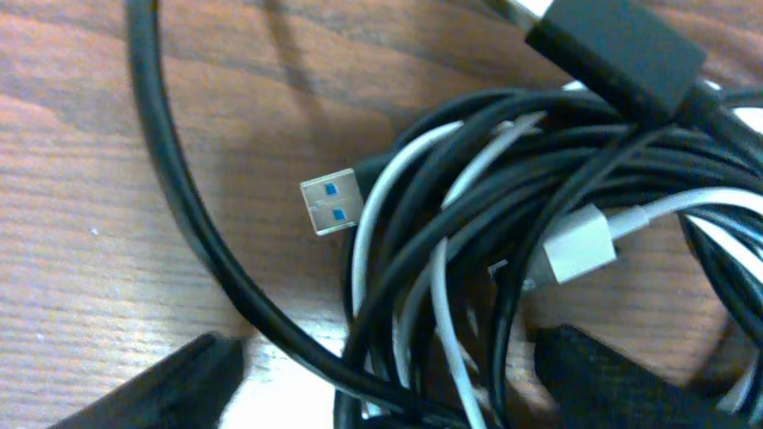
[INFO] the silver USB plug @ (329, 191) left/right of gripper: left
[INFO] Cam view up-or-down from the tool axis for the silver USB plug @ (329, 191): up
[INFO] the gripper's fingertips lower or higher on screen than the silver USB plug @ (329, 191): lower
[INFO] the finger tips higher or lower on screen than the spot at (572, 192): lower
